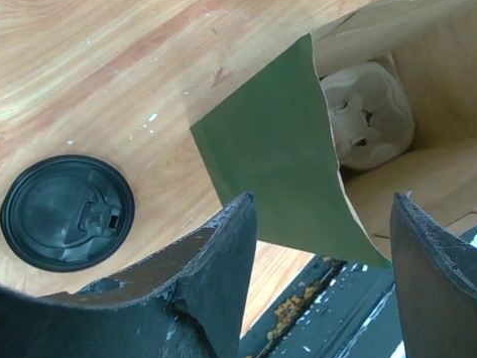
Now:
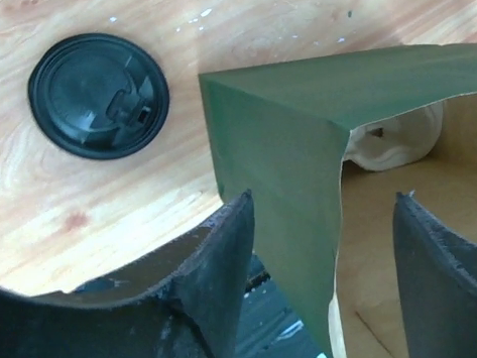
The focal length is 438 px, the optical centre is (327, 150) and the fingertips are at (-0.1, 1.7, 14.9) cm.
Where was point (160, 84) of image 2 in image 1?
[124, 189]
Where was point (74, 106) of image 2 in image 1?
[46, 227]
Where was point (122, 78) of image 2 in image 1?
[87, 191]
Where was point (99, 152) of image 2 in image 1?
[77, 264]
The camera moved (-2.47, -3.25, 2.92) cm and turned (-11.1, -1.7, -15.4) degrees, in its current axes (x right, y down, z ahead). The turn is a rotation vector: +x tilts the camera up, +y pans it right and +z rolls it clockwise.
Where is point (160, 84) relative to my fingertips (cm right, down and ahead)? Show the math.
Same point in image 1: (124, 189)
Lens distortion: small
Corrected for the turn = (124, 189) rotated by (11.1, 1.7, 15.4) degrees = (145, 51)
Parallax in y = 51 - 84 = -33 px
Pixels from centre = 51 - 150 = -99 px
Depth = (focal length * move down - pixels from centre * move ahead) / parallax = (438 * (-3.25) - (-99) * 2.92) / (-33) = (-1423.5 - (-289.08)) / (-33) = -1134.42 / (-33) = 34.4 cm
Right of the camera = (x - centre x) * depth / focal length = (160 - 327) * 34.4 / 438 = -13.1 cm
Down from the camera = (y - centre y) * depth / focal length = (84 - 150) * 34.4 / 438 = -5.2 cm
From the fingertips = (right, down, depth) - fingertips = (-13.1, -5.2, 34.4) - (-0.1, 1.7, 14.9) = (-13.0, -6.9, 19.5) cm
Between the fingers? no
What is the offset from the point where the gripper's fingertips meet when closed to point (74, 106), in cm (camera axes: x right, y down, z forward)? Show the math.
Same point in image 1: (46, 227)
Lens distortion: small
Corrected for the turn = (46, 227) rotated by (11.1, 1.7, 15.4) degrees = (65, 68)
Parallax in y = 68 - 106 = -38 px
Pixels from centre = 68 - 150 = -82 px
Depth = (focal length * move down - pixels from centre * move ahead) / parallax = (438 * (-3.25) - (-82) * 2.92) / (-38) = (-1423.5 - (-239.44)) / (-38) = -1184.06 / (-38) = 31.2 cm
Right of the camera: about -18.3 cm
Down from the camera: about -3.2 cm
From the fingertips = (right, down, depth) - fingertips = (-18.3, -3.2, 31.2) - (-0.1, 1.7, 14.9) = (-18.2, -4.9, 16.3) cm
Between the fingers? no
